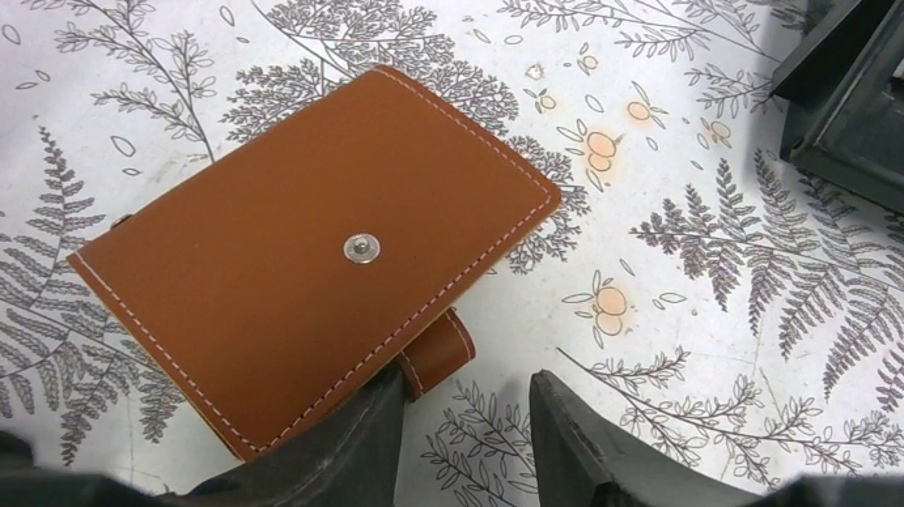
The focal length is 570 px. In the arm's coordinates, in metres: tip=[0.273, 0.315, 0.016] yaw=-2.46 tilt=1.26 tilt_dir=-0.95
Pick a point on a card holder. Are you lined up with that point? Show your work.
Card holder: pixel (280, 275)
Spot straight below the gripper: (458, 394)
Gap right in the picture ≈ -0.048 m
Gap up in the picture ≈ 0.019 m
Picture right, in the arm's axes = (cos(yaw), sin(yaw)) = (cos(-2.46), sin(-2.46)) = (-0.777, -0.630)
Picture up, in the arm's axes = (-sin(yaw), cos(yaw)) = (0.630, -0.777)
Move = gap right × picture right + gap up × picture up = -0.048 × (-0.777, -0.630) + 0.019 × (0.630, -0.777) = (0.049, 0.015) m
New position = tip + move = (0.273, 0.315) + (0.049, 0.015) = (0.322, 0.330) m
Distance to move = √(0.049² + 0.015²) = 0.051 m
Lined up (within 0.02 m)? 0.051 ≥ 0.02, so no
